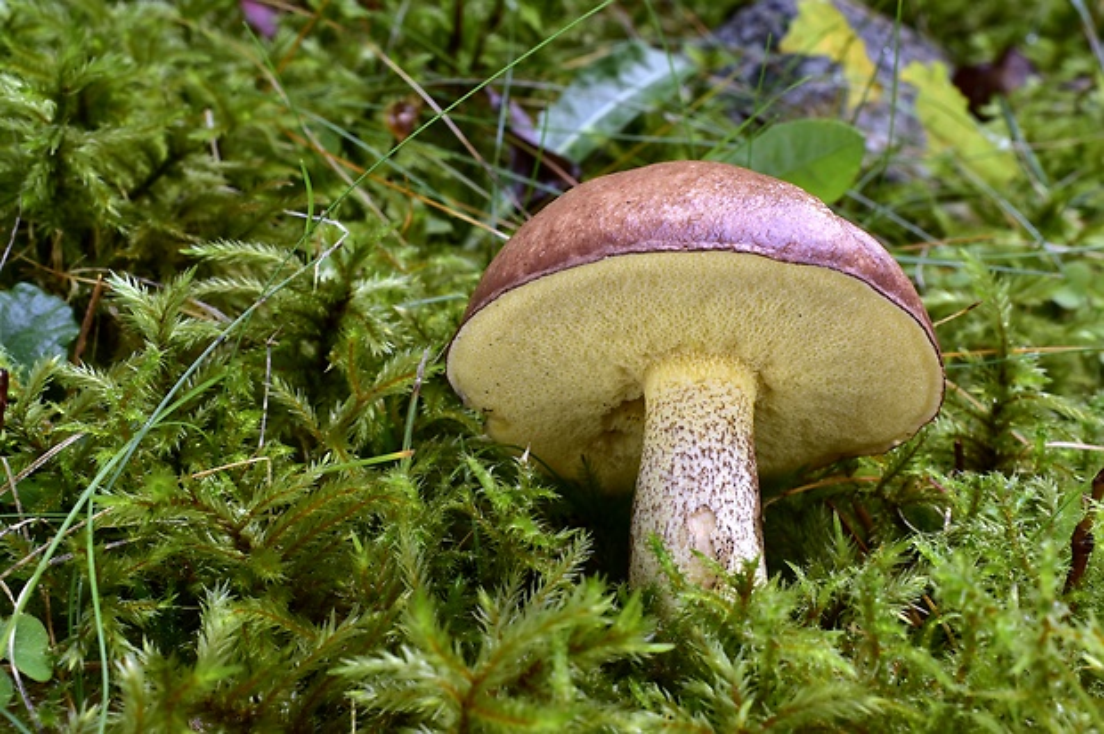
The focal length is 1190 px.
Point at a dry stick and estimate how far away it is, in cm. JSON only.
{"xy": [88, 319], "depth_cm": 23.6}
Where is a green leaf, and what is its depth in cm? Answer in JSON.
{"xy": [609, 98], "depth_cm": 35.0}
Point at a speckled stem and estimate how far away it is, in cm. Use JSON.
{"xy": [697, 469], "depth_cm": 21.6}
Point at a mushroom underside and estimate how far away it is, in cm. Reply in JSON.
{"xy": [706, 310], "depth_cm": 20.5}
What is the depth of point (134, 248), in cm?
25.2
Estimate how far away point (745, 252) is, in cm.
18.2
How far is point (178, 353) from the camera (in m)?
0.229
